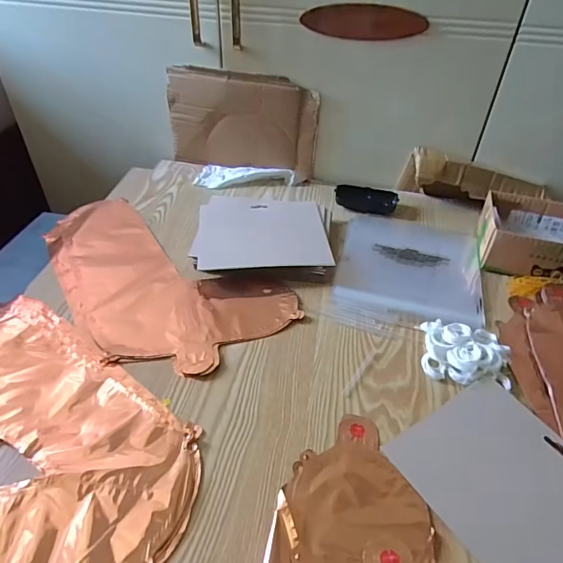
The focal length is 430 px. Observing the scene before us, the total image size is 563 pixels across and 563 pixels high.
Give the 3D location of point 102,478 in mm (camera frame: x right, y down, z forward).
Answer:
(-165, 182, 397)

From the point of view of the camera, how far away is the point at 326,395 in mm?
482

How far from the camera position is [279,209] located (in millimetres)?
717

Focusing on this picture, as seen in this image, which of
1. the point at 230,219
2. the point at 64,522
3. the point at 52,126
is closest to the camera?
the point at 64,522

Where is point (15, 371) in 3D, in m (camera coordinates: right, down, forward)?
(-0.301, 0.101, 0.486)

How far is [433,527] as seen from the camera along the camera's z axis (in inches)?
15.02

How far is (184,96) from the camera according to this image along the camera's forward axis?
31.71 inches

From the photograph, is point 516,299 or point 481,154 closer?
point 516,299

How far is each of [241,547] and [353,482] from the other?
0.117 meters

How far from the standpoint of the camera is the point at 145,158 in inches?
46.66

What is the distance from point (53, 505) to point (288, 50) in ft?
2.335

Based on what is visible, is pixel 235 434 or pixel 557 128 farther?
pixel 557 128

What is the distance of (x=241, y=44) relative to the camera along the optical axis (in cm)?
72.3

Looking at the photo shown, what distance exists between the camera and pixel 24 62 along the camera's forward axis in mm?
916

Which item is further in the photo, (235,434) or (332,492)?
(235,434)

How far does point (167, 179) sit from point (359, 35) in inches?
16.77

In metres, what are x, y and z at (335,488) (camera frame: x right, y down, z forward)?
(0.050, 0.194, 0.404)

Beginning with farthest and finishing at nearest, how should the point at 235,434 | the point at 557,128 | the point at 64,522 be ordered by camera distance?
the point at 557,128, the point at 235,434, the point at 64,522

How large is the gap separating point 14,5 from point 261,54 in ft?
1.713

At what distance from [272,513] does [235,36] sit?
700 millimetres

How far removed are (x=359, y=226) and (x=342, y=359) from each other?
285 millimetres

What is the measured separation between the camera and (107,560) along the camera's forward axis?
13.83 inches

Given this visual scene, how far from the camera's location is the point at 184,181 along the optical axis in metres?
0.839
